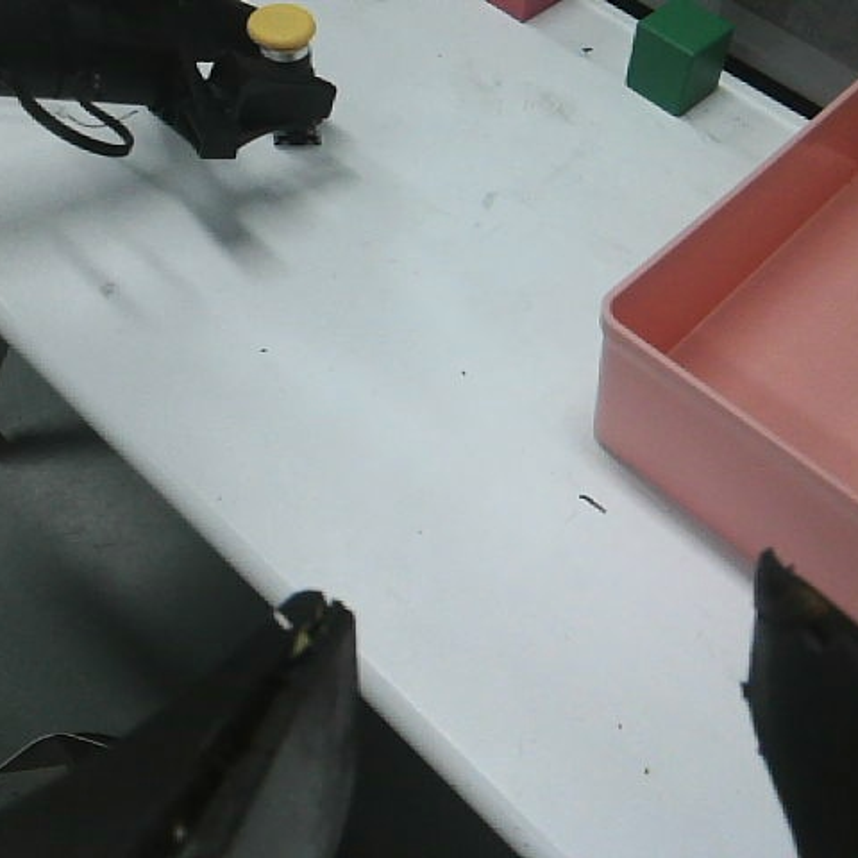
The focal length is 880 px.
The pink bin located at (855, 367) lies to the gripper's right.
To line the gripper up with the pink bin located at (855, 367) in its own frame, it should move 0.177 m right and 0.082 m down.
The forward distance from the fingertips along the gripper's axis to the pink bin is 0.378 m.
